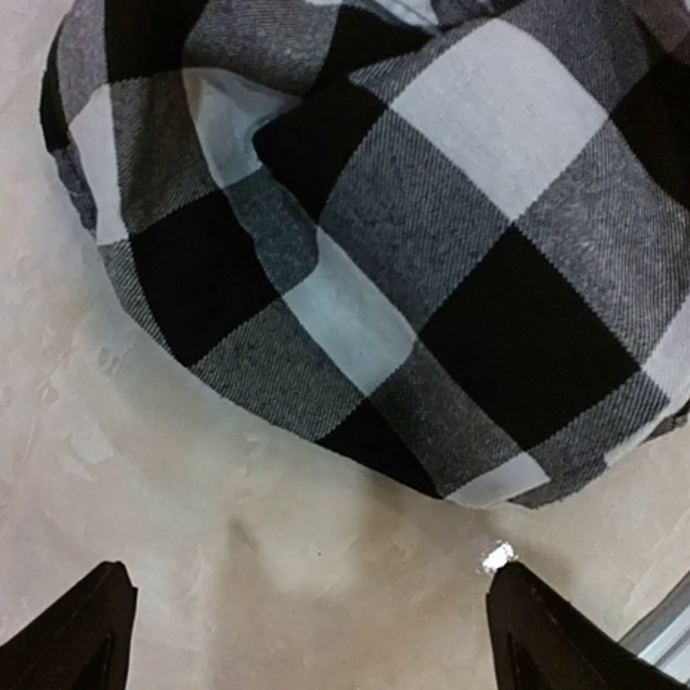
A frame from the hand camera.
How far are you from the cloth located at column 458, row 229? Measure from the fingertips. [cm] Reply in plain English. Straight-line range from the fingertips to the cloth located at column 458, row 229: 8.4 centimeters.
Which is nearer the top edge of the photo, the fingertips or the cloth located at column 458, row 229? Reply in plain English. The cloth located at column 458, row 229 is nearer the top of the photo than the fingertips.
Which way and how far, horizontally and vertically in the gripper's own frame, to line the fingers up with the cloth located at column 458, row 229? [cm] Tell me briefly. Shift 3.3 centimeters to the right and 6.3 centimeters up.
